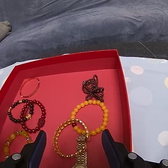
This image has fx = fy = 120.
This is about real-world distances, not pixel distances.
What distance separates the spot at pixel column 58, row 137 from the spot at pixel column 49, row 79? Reply in plain English. -> Close to 14.3 cm.
Say which is nearer to the lens: the spot at pixel column 49, row 79 or the spot at pixel column 53, row 10. Reply in plain English. -> The nearer one is the spot at pixel column 49, row 79.
Which lies at a shorter distance from the camera: the spot at pixel column 58, row 137 or the spot at pixel column 3, row 30? Reply in plain English. -> The spot at pixel column 58, row 137 is the nearer one.
The spot at pixel column 51, row 75 and the spot at pixel column 97, row 39: which of them is farther from the lens? Reply in plain English. -> The spot at pixel column 97, row 39, I'd say.
how far between the spot at pixel column 3, row 30 and the spot at pixel column 97, row 39
Reply in plain English. -> Roughly 90.3 cm in a straight line.
